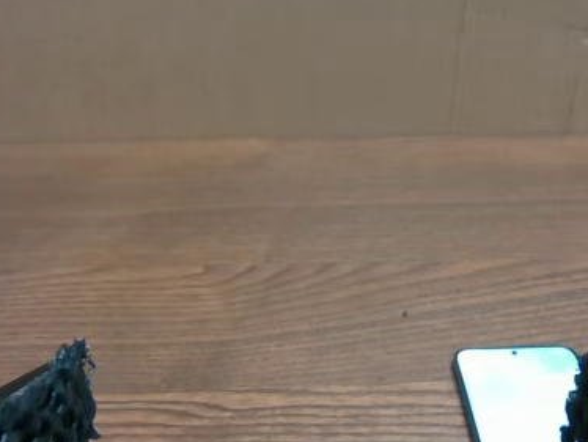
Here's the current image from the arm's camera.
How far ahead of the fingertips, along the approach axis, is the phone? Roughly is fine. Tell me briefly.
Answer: 148 mm more.
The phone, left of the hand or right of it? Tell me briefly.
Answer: The phone? right.
